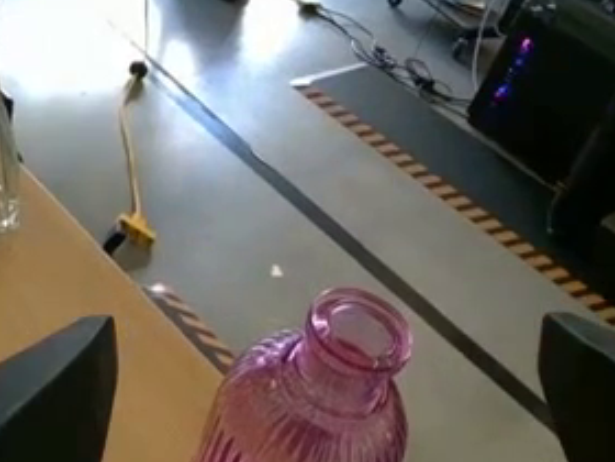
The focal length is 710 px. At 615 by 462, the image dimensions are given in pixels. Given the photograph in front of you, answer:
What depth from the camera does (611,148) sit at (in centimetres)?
216.1

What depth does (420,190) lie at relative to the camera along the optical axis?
94.44 inches

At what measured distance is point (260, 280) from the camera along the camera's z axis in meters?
1.840

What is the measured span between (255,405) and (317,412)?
0.019 m

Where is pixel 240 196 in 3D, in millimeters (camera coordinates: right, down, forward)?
(-198, -100, 2067)

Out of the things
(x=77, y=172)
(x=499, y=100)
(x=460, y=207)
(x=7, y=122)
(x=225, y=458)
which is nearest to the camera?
(x=225, y=458)

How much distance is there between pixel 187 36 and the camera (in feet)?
8.845

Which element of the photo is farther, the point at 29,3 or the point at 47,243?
the point at 29,3

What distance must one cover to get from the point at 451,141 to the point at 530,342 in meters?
0.960

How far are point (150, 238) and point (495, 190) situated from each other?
1318 mm

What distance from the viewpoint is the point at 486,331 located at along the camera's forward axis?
1.975 m

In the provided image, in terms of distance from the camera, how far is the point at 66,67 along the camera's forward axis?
90.10 inches

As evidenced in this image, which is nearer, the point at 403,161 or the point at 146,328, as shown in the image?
the point at 146,328

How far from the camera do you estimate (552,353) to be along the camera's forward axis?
0.348ft

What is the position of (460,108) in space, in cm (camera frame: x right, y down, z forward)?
(62.1, -50.1, 295.5)

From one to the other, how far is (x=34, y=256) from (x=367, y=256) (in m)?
1.735

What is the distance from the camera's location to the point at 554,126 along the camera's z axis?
8.875 feet

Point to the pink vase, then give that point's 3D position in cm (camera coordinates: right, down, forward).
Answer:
[295,454], at (-0.4, 6.3, 20.3)
